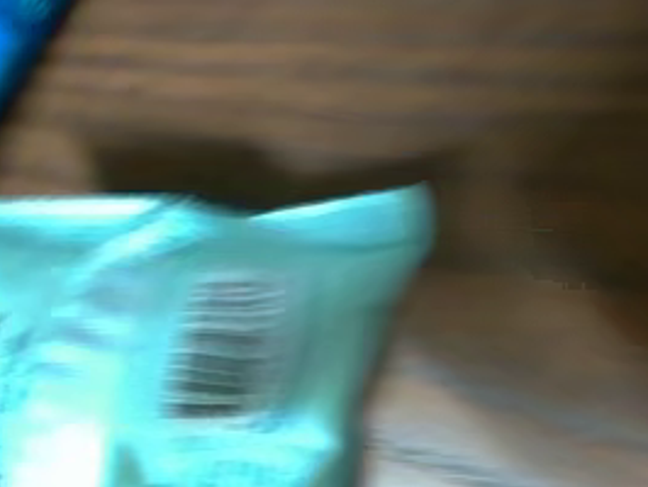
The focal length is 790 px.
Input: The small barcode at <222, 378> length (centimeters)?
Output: 2.2 cm.
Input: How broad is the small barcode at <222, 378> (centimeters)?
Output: 1.5 cm.
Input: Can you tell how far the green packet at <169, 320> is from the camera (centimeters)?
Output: 12.0 cm.
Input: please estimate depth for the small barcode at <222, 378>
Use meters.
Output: 0.118 m.
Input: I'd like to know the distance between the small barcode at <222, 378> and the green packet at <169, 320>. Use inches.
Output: 0.5 in.
